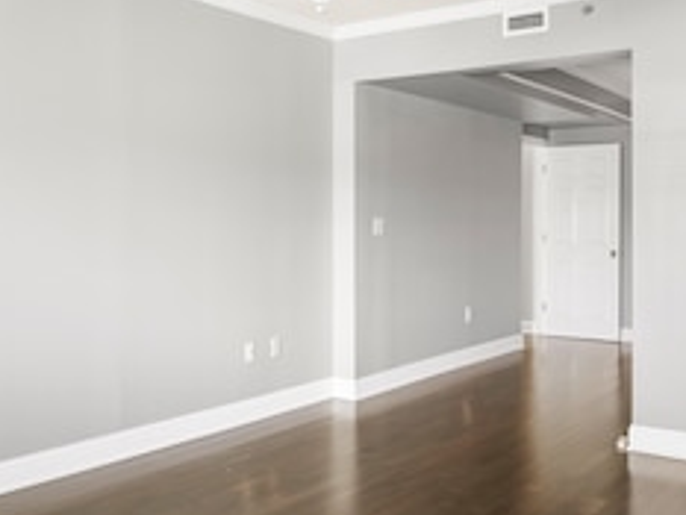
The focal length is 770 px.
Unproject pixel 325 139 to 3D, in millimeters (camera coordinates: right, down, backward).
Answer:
(-84, -820, -5438)

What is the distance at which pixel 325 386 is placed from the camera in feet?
18.0

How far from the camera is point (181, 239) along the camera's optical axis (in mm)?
4485

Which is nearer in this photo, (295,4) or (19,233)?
(19,233)

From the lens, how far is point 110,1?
4111 mm

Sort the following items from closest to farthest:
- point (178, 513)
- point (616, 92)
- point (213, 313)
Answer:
1. point (178, 513)
2. point (213, 313)
3. point (616, 92)

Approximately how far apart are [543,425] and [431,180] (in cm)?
231

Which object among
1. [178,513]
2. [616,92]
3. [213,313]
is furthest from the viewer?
[616,92]

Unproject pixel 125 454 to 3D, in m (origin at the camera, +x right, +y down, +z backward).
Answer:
(-1.12, 1.05, -4.22)

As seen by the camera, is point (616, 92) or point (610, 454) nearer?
point (610, 454)

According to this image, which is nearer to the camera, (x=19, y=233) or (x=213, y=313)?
(x=19, y=233)

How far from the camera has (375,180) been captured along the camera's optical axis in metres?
5.58

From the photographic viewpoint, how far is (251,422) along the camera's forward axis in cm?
488

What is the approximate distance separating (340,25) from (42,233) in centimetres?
248

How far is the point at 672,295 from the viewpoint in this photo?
3.88m

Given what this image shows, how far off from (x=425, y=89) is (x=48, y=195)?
2863 millimetres

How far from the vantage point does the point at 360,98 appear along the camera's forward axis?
17.8ft

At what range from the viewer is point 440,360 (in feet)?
20.5

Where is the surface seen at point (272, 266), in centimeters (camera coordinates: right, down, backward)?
(-42, 6, -506)

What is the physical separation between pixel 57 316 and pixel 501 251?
4242mm

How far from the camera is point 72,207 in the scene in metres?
3.97

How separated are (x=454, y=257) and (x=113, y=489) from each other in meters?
3.55

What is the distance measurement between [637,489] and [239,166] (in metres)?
2.93
